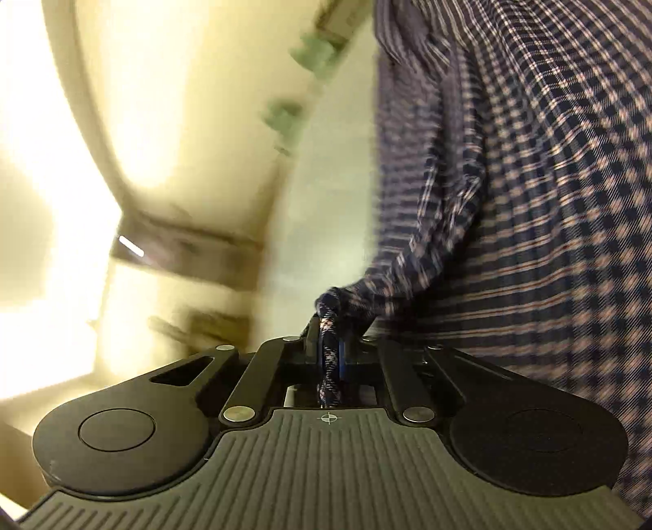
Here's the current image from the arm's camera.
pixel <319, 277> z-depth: 0.393 m
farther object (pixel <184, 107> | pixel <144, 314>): pixel <144, 314>
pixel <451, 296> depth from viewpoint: 0.177 m
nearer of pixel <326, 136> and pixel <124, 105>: pixel <326, 136>
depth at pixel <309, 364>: 0.088 m
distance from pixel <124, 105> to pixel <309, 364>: 2.917 m
